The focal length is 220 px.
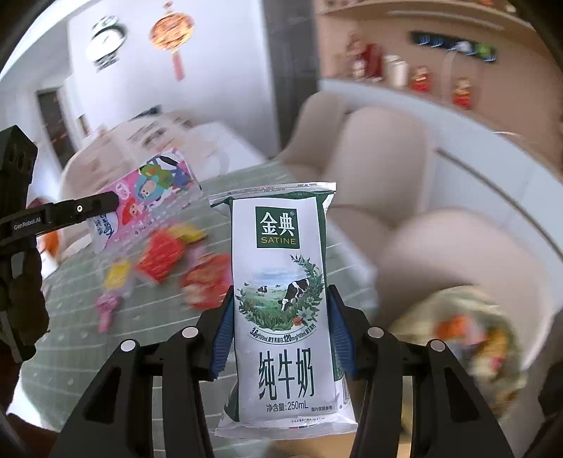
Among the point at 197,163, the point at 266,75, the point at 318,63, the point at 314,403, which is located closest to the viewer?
the point at 314,403

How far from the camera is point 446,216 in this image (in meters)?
0.249

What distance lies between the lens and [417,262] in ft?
0.928

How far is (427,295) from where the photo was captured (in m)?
0.278

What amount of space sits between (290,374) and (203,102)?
2136 millimetres

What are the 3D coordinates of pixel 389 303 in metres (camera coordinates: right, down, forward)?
(0.178, 0.110, 0.318)

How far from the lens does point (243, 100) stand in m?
1.762

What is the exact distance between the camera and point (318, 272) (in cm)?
11.3

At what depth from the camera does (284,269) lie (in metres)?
0.113

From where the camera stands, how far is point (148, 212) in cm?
15.7

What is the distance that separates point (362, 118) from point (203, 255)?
755 mm

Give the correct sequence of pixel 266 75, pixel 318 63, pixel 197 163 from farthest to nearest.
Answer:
pixel 266 75 > pixel 318 63 > pixel 197 163

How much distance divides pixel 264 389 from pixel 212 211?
0.425 meters

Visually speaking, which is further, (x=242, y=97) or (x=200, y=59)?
(x=242, y=97)

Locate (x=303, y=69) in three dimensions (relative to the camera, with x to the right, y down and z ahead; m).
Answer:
(0.156, -1.211, 1.232)

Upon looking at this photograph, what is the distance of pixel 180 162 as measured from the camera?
17.0cm

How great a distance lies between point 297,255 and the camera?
0.116 m

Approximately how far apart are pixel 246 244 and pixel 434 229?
279mm

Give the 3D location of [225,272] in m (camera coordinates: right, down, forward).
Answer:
(-0.082, 0.052, 0.305)

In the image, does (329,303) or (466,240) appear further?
(466,240)

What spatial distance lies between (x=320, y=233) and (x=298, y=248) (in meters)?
0.015

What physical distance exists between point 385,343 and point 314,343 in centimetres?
3.9

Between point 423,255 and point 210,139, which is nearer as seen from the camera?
point 423,255
